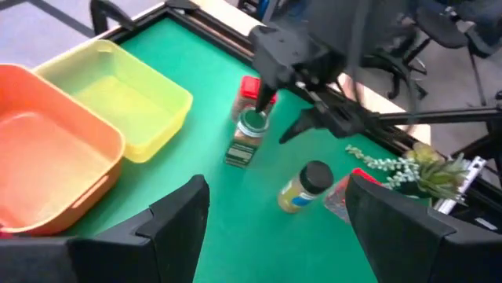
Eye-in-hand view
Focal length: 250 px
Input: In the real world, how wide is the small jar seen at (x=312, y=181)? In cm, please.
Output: 4.0 centimetres
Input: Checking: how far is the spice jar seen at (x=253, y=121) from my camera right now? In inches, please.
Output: 14.1 inches
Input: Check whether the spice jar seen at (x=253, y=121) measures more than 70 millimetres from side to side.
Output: Nope
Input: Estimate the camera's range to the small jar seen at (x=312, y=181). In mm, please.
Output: 339 millimetres
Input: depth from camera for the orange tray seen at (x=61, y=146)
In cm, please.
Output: 35.6 centimetres
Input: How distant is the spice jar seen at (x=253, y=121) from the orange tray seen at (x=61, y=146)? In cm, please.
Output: 27.5 centimetres
